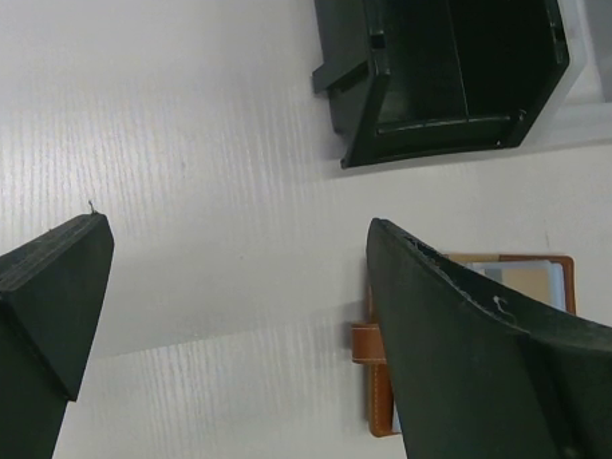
What distance is the card holder at (529, 276) from the robot's fingertips? Tell me briefly. Approximately 0.273 metres.
